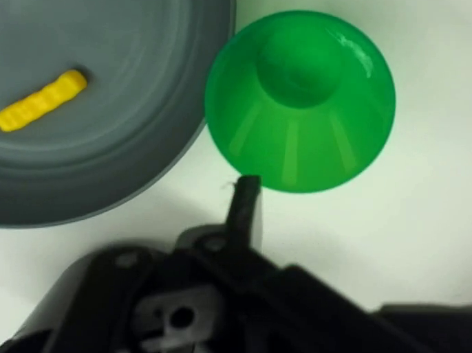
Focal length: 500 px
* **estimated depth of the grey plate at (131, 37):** 27.0 cm.
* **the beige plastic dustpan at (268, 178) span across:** Beige plastic dustpan not visible.
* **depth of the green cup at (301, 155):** 23.1 cm.
